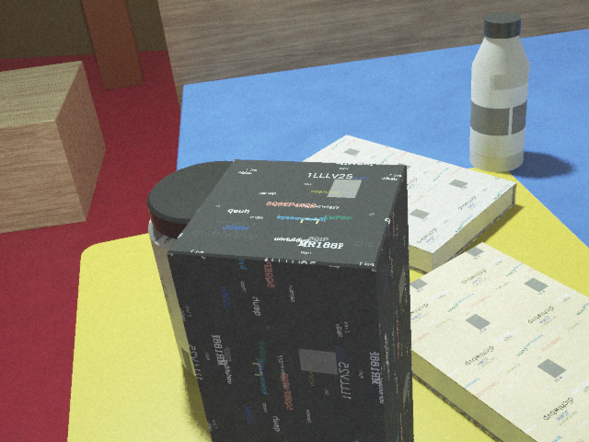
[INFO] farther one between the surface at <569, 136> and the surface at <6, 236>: the surface at <6, 236>
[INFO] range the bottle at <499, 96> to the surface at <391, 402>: 39.2 cm
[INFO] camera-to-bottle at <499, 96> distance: 61.0 cm
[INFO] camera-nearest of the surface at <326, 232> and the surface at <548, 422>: the surface at <326, 232>
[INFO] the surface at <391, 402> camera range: 28.9 cm
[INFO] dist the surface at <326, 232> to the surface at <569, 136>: 51.2 cm
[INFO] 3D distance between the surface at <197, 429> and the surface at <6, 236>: 201.9 cm
